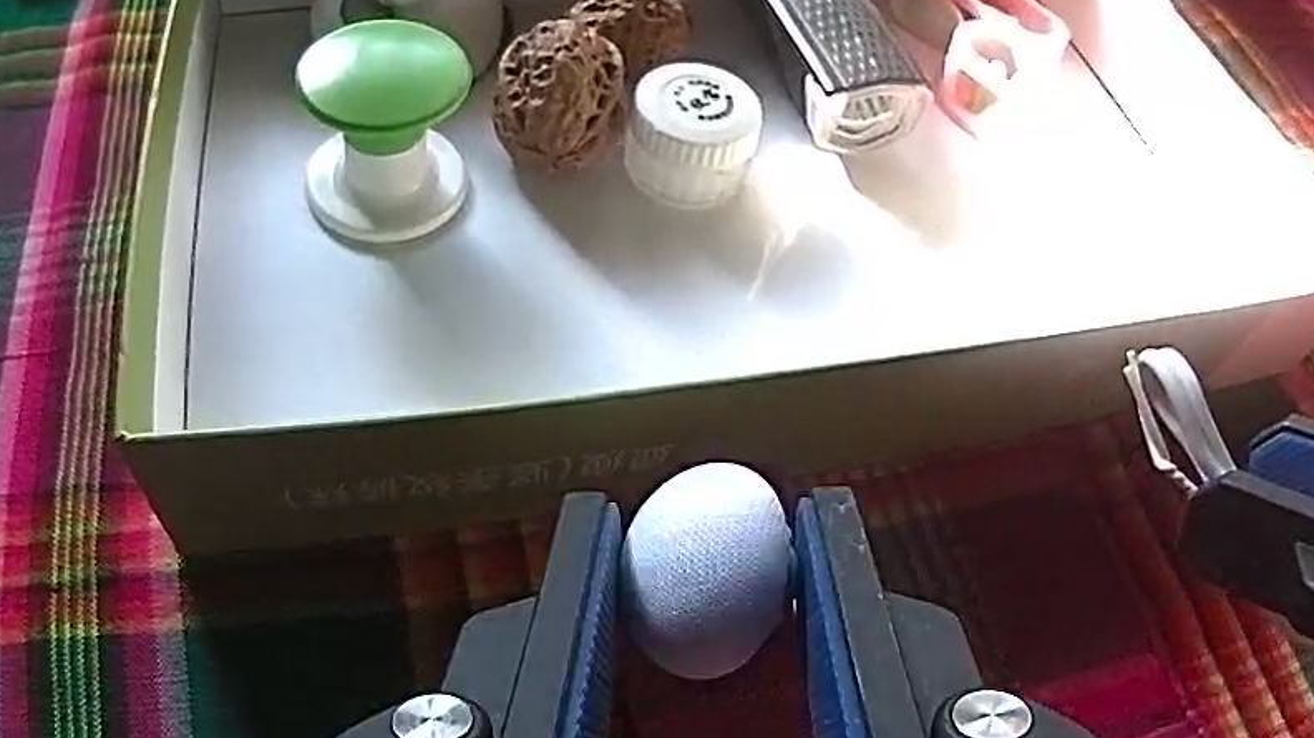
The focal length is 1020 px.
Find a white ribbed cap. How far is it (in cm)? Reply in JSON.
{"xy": [694, 131], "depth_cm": 20.2}
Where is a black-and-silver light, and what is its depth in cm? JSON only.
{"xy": [840, 48], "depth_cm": 22.3}
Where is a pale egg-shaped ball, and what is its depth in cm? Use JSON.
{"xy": [707, 587], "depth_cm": 10.6}
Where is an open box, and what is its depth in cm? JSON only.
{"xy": [541, 446], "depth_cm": 14.3}
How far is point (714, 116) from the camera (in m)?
0.21
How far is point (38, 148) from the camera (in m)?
0.20
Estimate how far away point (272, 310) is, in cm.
17.8
